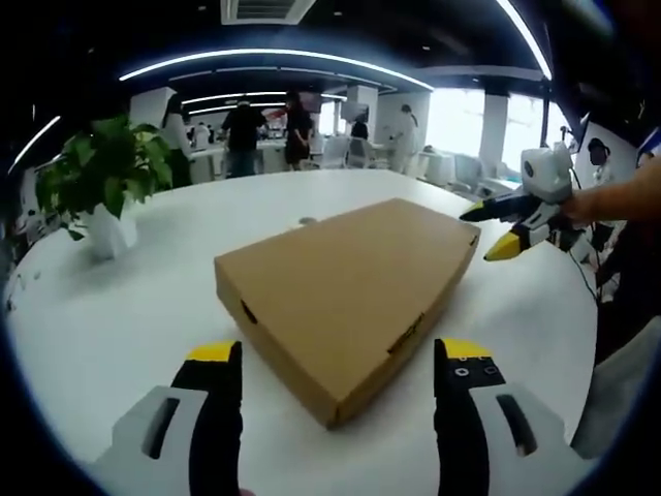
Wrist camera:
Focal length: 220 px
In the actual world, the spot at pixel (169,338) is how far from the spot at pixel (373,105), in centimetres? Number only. 692.2
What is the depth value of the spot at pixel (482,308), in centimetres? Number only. 25.2
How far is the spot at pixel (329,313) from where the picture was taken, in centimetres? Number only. 12.7
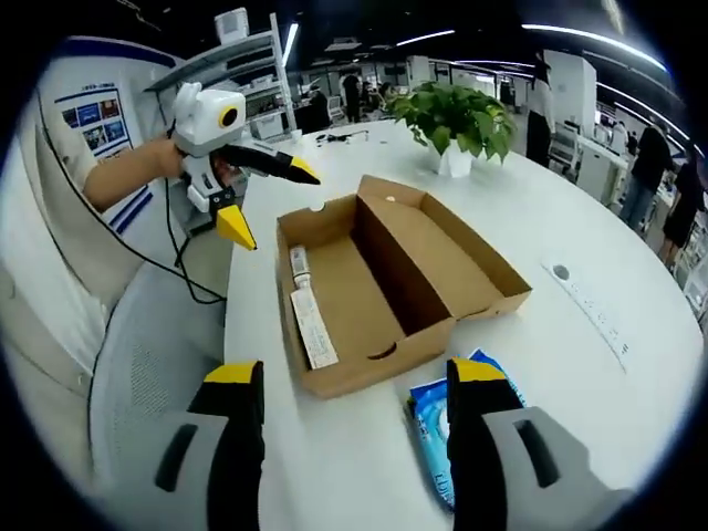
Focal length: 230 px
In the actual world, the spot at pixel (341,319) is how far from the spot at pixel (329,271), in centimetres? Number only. 10.1
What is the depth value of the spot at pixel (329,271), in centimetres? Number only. 39.6
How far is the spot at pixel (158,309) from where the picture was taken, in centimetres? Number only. 23.8
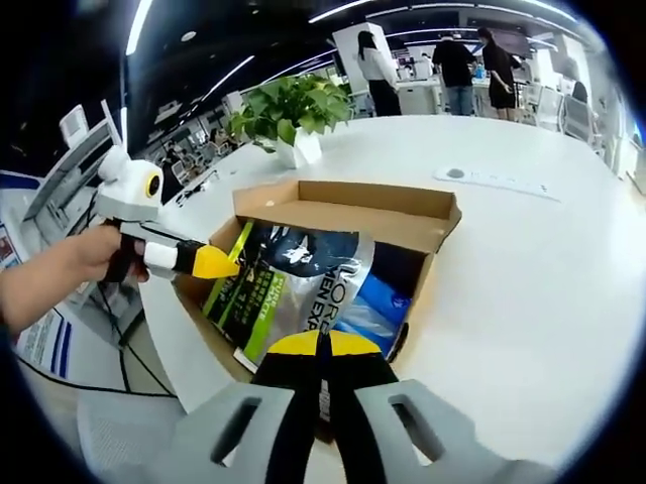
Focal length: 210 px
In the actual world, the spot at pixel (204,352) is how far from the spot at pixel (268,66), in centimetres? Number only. 675.8
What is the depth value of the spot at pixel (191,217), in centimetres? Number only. 71.6
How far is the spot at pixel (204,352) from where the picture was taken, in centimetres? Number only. 24.6
